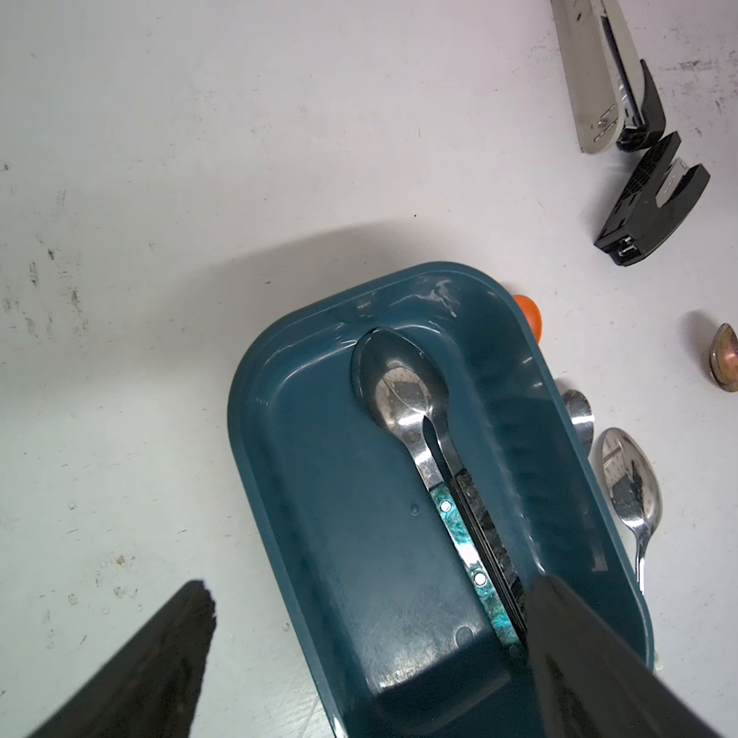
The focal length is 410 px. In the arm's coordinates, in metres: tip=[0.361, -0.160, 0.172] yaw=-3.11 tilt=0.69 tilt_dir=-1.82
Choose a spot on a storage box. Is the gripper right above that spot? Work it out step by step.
Storage box: pixel (334, 511)
Going straight down, the gripper lands at: (317, 507)
Error right in the image ≈ 0.010 m
Error up in the image ≈ -0.003 m
Image right, in the arm's axes = (cos(yaw), sin(yaw)) = (cos(-3.11), sin(-3.11)) = (-1.000, -0.032)
Image up, in the arm's axes = (-sin(yaw), cos(yaw)) = (0.032, -1.000)
Move = error right × image right + error up × image up = 0.010 × (-1.000, -0.032) + (-0.003) × (0.032, -1.000) = (-0.010, 0.003) m
Target = tip + move = (0.361, -0.160) + (-0.010, 0.003) = (0.351, -0.157) m
Distance to move = √((-0.010)² + 0.003²) = 0.010 m
Lined up (within 0.02 m)? 0.010 < 0.02, so yes
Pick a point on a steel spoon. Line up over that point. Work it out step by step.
Steel spoon: pixel (398, 388)
Going straight down, the gripper lands at: (317, 507)
Error right in the image ≈ 0.046 m
Error up in the image ≈ 0.066 m
Image right, in the arm's axes = (cos(yaw), sin(yaw)) = (cos(-3.11), sin(-3.11)) = (-1.000, -0.032)
Image up, in the arm's axes = (-sin(yaw), cos(yaw)) = (0.032, -1.000)
Move = error right × image right + error up × image up = 0.046 × (-1.000, -0.032) + 0.066 × (0.032, -1.000) = (-0.044, -0.067) m
Target = tip + move = (0.361, -0.160) + (-0.044, -0.067) = (0.317, -0.227) m
Distance to move = √((-0.044)² + (-0.067)²) = 0.080 m
Lined up already (within 0.02 m)? 0.080 ≥ 0.02, so no
